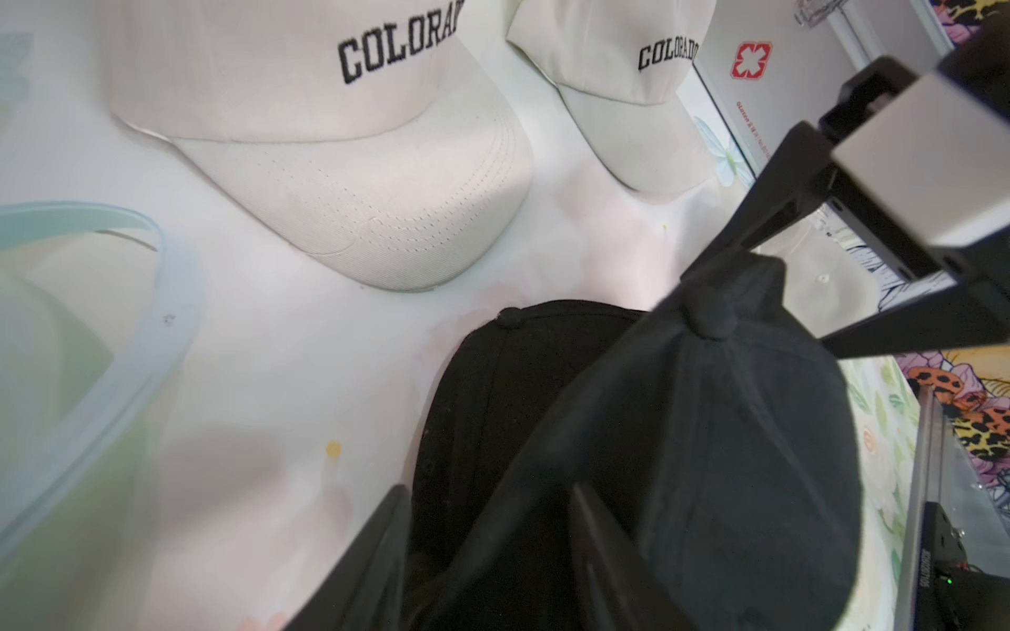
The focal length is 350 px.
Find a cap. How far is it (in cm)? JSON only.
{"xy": [334, 108], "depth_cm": 15.8}
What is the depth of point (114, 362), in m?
0.13
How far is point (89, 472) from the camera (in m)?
0.12
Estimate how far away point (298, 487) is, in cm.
14.2
